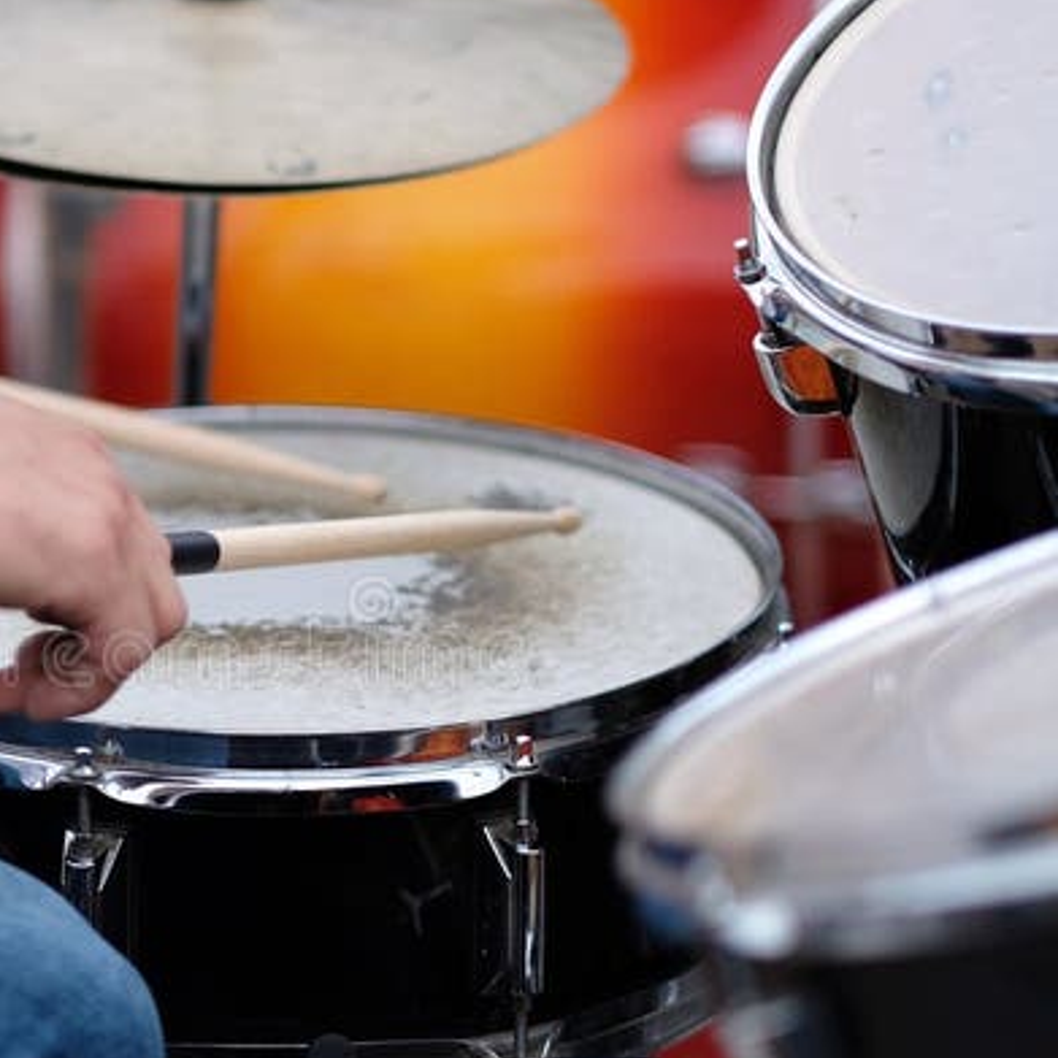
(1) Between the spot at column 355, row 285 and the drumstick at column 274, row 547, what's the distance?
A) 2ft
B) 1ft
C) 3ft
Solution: C
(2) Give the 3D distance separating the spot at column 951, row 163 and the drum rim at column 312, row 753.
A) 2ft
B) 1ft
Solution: B
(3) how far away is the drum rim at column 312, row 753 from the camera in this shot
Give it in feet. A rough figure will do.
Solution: 6ft.
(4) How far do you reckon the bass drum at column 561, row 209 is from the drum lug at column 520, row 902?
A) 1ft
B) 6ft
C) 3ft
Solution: C
